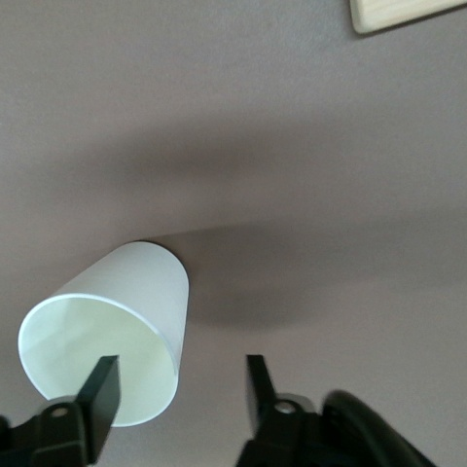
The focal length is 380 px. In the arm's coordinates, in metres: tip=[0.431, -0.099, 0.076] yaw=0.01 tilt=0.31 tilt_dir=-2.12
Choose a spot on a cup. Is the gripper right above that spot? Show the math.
Cup: pixel (73, 331)
Where the gripper would land: (182, 362)
Gap right in the image ≈ -0.063 m
Gap up in the image ≈ -0.004 m
Image right, in the arm's axes = (cos(yaw), sin(yaw)) = (cos(0.01), sin(0.01)) = (1.000, 0.010)
Image up, in the arm's axes = (-sin(yaw), cos(yaw)) = (-0.010, 1.000)
Move = gap right * image right + gap up * image up = -0.063 * (1.000, 0.010) + (-0.004) * (-0.010, 1.000) = (-0.063, -0.005) m
Goal = tip + move = (0.431, -0.099) + (-0.063, -0.005) = (0.368, -0.104) m
Distance to move = sqrt((-0.063)^2 + (-0.005)^2) = 0.063 m
Lined up (within 0.02 m)? 0.063 >= 0.02, so no
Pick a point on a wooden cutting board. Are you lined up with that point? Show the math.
Wooden cutting board: pixel (372, 15)
Where the gripper would land: (182, 362)
Gap right in the image ≈ 0.076 m
Gap up in the image ≈ 0.145 m
Image right, in the arm's axes = (cos(yaw), sin(yaw)) = (cos(0.01), sin(0.01)) = (1.000, 0.010)
Image up, in the arm's axes = (-sin(yaw), cos(yaw)) = (-0.010, 1.000)
Move = gap right * image right + gap up * image up = 0.076 * (1.000, 0.010) + 0.145 * (-0.010, 1.000) = (0.075, 0.146) m
Goal = tip + move = (0.431, -0.099) + (0.075, 0.146) = (0.506, 0.047) m
Distance to move = sqrt(0.075^2 + 0.146^2) = 0.164 m
Lined up (within 0.02 m)? 0.164 >= 0.02, so no
